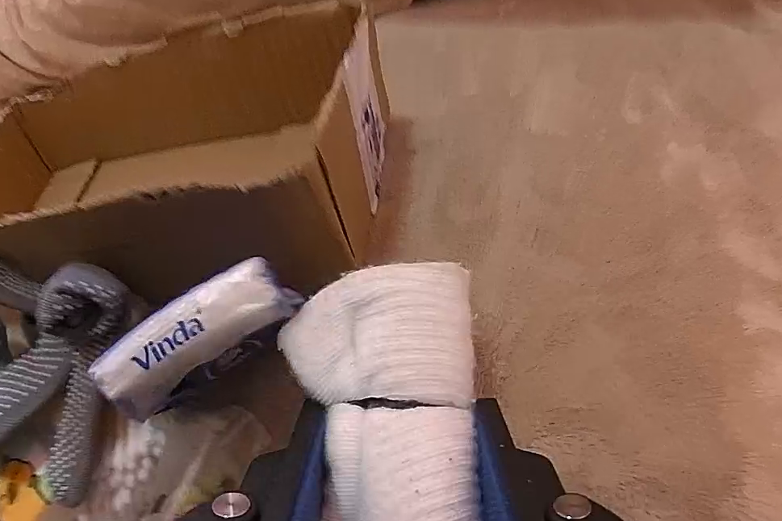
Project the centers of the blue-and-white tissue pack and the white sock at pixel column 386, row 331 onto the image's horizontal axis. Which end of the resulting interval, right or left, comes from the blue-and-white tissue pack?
left
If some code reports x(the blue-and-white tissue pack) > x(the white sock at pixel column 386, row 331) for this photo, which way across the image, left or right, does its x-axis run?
left
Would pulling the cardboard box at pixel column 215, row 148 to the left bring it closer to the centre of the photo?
no
